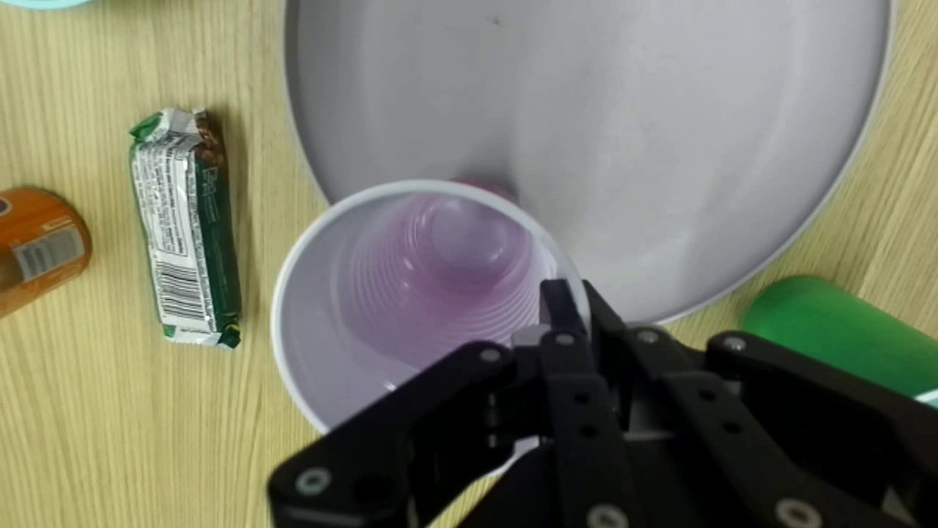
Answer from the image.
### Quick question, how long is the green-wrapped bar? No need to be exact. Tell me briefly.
Best guess, 126 millimetres.

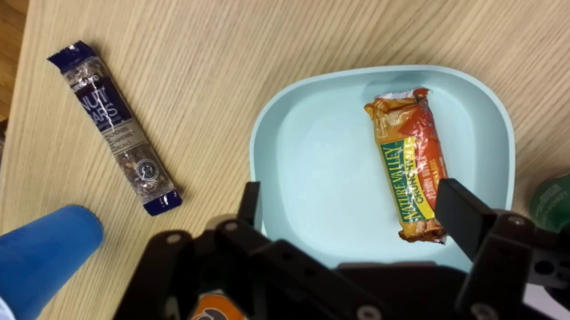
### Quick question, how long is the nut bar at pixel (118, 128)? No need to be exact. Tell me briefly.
Best guess, 168 millimetres.

